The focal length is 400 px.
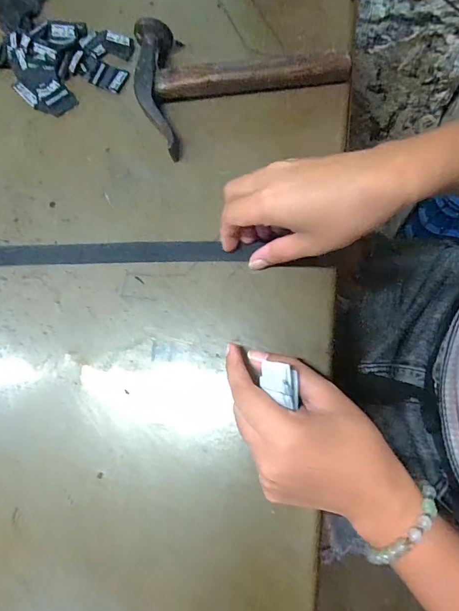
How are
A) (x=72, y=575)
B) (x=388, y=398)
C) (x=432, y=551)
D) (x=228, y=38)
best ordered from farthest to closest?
(x=388, y=398) → (x=228, y=38) → (x=72, y=575) → (x=432, y=551)

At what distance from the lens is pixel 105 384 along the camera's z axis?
12.25 inches

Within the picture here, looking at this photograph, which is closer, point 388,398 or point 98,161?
point 98,161

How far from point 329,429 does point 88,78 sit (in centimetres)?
36.4

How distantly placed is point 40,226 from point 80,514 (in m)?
0.223

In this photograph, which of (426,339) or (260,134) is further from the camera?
(426,339)

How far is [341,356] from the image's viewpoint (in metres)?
0.421

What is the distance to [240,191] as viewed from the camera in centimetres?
27.5

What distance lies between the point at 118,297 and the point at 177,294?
4.6cm

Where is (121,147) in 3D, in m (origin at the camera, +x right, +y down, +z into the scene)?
(-0.092, -0.139, 0.354)

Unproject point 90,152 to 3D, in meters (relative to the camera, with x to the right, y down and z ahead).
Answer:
(-0.117, -0.134, 0.356)

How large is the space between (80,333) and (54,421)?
6.5cm

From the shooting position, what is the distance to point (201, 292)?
317 mm

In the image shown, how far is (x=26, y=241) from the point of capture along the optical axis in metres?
0.343

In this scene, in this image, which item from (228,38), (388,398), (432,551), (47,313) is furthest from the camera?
(388,398)

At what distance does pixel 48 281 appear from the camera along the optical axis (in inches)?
13.15

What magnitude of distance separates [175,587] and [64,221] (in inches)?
11.21

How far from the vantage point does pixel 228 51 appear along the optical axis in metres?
0.358

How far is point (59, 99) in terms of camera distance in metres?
0.363

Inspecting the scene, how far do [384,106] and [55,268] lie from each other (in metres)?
0.590

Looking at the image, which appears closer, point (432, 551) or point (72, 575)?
point (432, 551)

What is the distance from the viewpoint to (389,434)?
0.391 m

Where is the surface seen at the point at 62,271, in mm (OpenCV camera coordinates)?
(-131, -29, 334)
